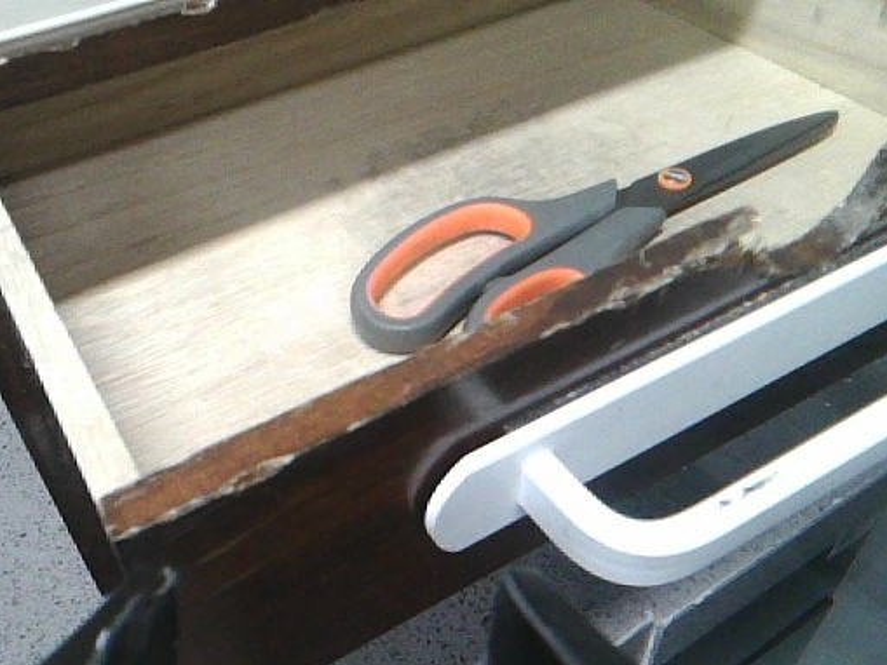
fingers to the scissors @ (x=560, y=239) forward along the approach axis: 0.174 meters
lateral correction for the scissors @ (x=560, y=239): right
